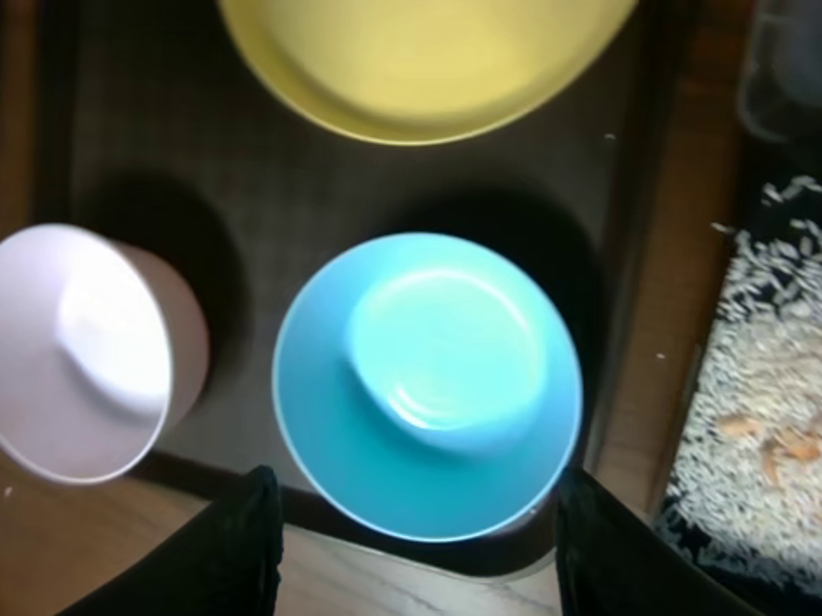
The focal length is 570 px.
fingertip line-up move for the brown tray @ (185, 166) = Left: 0.114 m / up: 0.020 m
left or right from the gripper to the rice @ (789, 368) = Right
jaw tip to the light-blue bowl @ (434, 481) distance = 0.156 m
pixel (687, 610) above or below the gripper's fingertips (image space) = Below
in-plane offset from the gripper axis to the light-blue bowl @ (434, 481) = Right: 0.009 m / down: 0.099 m
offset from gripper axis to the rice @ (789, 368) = Right: 0.148 m / down: 0.041 m
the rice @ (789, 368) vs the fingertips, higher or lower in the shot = Higher
